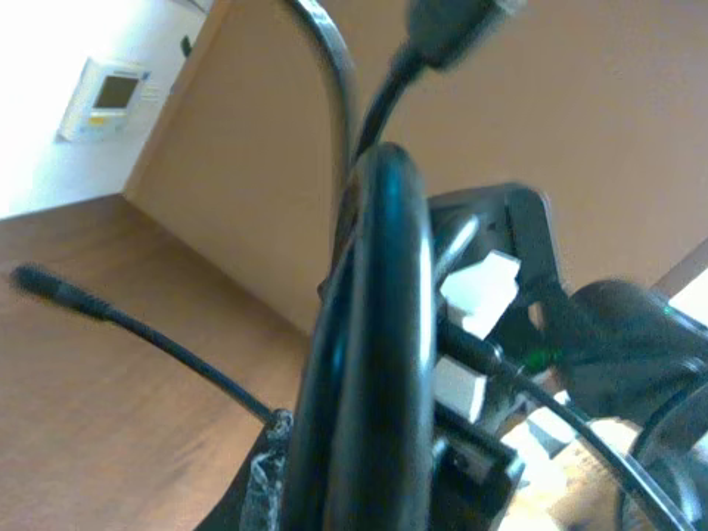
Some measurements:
In the real scene, pixel <183, 134> and pixel <199, 435> are separated by 56.0 cm, point to point.
Pixel <564, 186> lies at roughly 77.6 cm from the camera.
Comparing pixel <601, 81> and pixel <199, 435>, the smaller distance from the camera belongs to pixel <199, 435>.
In this photo, of pixel <530, 279> and pixel <183, 134>, the more distant one is pixel <183, 134>.
From pixel <530, 279> to pixel <601, 81> it is 61.2 cm.
The range from the camera to pixel <133, 117> is 77.9 cm.
The distance from pixel <564, 186> to pixel <133, 117> is 71.1 cm.
